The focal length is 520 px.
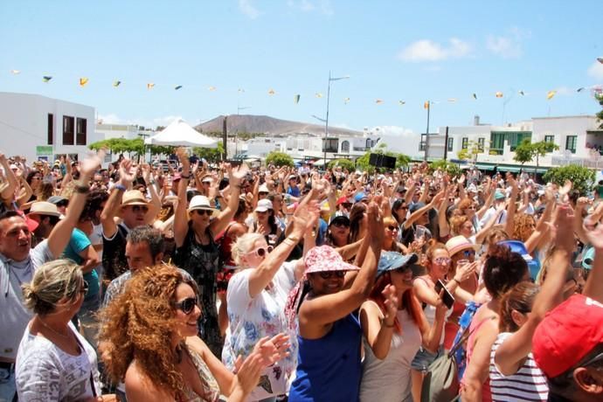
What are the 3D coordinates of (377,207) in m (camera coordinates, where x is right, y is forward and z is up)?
(0.40, 2.72, -0.03)

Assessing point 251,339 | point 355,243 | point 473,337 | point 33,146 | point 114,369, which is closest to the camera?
point 114,369

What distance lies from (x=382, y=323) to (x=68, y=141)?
4460 centimetres

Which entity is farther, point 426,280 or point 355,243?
point 355,243

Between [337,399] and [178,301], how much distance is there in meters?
1.10

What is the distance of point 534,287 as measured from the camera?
2.57 metres

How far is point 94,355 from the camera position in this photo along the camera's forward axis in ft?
8.64

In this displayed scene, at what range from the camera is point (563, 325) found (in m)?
1.75

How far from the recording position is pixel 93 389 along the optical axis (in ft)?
8.25

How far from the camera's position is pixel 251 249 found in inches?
139

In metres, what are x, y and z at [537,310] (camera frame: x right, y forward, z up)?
(0.99, 2.17, -0.46)

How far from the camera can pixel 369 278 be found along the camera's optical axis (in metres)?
2.50

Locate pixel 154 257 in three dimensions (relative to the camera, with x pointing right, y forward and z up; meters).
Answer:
(-0.98, 3.45, -0.38)

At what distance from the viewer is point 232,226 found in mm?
5059

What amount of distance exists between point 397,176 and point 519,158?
3811 centimetres

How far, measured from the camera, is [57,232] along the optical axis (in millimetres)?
3486

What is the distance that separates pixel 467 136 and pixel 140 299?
66710 mm

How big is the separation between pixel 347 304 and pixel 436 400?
0.87m

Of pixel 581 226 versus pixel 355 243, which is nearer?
pixel 581 226

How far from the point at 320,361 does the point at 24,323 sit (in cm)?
180

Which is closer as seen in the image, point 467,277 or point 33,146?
point 467,277

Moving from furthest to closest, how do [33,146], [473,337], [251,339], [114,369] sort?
1. [33,146]
2. [251,339]
3. [473,337]
4. [114,369]

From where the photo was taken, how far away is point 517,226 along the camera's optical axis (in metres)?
5.38
